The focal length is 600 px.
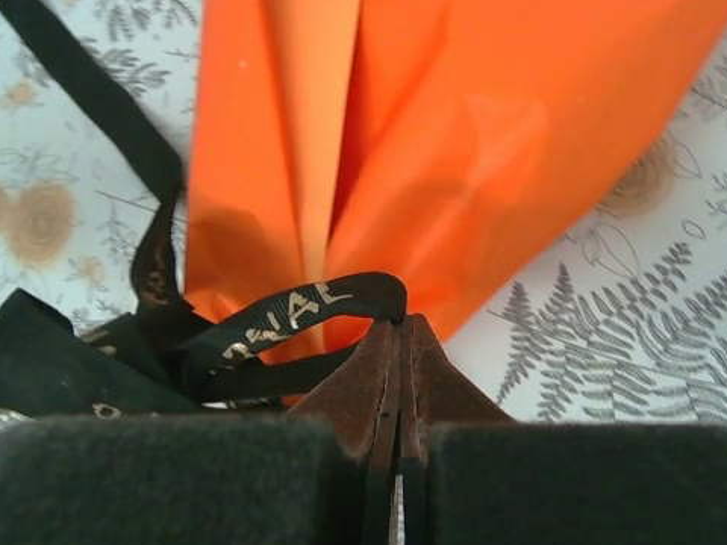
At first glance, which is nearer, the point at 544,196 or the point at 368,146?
the point at 544,196

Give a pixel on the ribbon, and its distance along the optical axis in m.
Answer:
[288, 314], 0.145 m

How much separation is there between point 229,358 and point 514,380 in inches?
4.84

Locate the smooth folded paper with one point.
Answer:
[514, 87]

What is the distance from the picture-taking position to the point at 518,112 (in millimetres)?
177

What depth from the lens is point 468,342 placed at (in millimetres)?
241

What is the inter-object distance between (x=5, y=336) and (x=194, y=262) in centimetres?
7.3

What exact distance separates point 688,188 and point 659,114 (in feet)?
0.148

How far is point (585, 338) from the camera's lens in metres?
0.225

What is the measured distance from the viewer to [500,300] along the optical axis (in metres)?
0.238

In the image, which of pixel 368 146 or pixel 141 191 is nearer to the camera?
pixel 368 146

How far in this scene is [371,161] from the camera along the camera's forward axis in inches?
7.75

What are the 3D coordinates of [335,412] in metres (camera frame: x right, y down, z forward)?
(-0.004, 0.020, 0.085)

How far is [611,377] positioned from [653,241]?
0.179 feet

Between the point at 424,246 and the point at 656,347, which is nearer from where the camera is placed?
the point at 424,246

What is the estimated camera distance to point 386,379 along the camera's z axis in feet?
0.324

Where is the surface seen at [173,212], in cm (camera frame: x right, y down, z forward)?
(-9.0, -2.9, 29.1)

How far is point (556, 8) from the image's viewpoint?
0.175m

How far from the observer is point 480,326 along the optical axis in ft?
0.787
